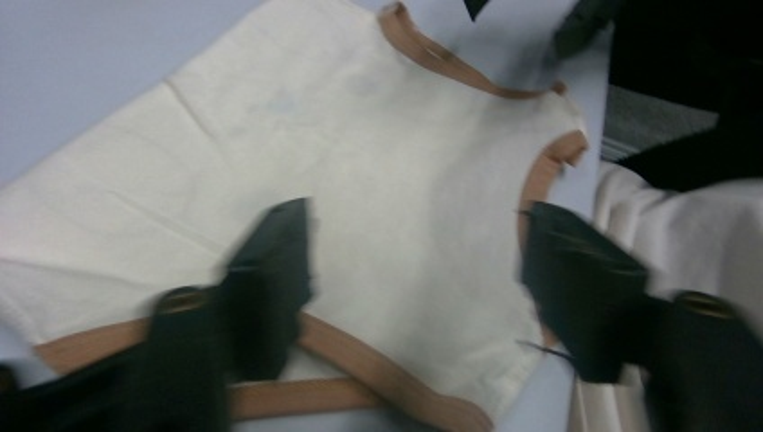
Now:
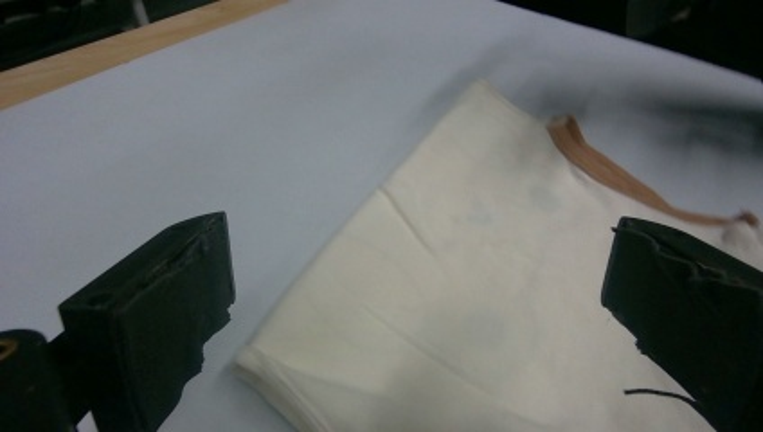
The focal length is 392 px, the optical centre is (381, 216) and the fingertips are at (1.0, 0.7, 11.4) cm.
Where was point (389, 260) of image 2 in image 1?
[158, 147]
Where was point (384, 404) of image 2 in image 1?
[107, 281]
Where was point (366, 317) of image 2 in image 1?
[114, 203]
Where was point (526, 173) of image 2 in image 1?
[345, 62]
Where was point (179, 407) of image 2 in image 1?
out of view
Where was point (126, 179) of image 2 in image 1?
out of view
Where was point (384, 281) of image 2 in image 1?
[146, 168]
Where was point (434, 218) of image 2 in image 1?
[224, 106]
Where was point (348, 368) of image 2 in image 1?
[78, 253]
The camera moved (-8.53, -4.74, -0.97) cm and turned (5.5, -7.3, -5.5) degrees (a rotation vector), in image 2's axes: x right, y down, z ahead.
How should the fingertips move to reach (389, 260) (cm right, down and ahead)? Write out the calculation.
In image 1: (158, 147)
Lens distortion: small
Corrected for the turn = (158, 147) rotated by (-5.5, 7.3, 5.5) degrees = (228, 171)
Shift in x = 228 - 389 = -161 px
Pixels from centre = 228 - 381 = -153 px
Depth = (focal length * move right - pixels from centre * move ahead) / shift = (392 * (-8.53) - (-153) * (-0.97)) / (-161) = (-3343.76 - 148.41) / (-161) = -3492.17 / (-161) = 21.7 cm
Right of the camera = (x - centre x) * depth / focal length = (389 - 381) * 21.7 / 392 = 0.4 cm
Down from the camera = (y - centre y) * depth / focal length = (260 - 216) * 21.7 / 392 = 2.4 cm
From the fingertips = (right, down, depth) - fingertips = (0.4, 2.4, 21.7) - (1.0, 0.7, 11.4) = (-0.6, 1.7, 10.3) cm
Between the fingers? no
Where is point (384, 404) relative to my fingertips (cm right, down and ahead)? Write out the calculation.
In image 1: (107, 281)
Lens distortion: small
Corrected for the turn = (107, 281) rotated by (-5.5, 7.3, 5.5) degrees = (166, 291)
Shift in x = 166 - 384 = -218 px
Pixels from centre = 166 - 381 = -215 px
Depth = (focal length * move right - pixels from centre * move ahead) / shift = (392 * (-8.53) - (-215) * (-0.97)) / (-218) = (-3343.76 - 208.55) / (-218) = -3552.31 / (-218) = 16.3 cm
Right of the camera = (x - centre x) * depth / focal length = (384 - 381) * 16.3 / 392 = 0.1 cm
Down from the camera = (y - centre y) * depth / focal length = (404 - 216) * 16.3 / 392 = 7.8 cm
From the fingertips = (right, down, depth) - fingertips = (0.1, 7.8, 16.3) - (1.0, 0.7, 11.4) = (-0.9, 7.1, 4.9) cm
Between the fingers? no
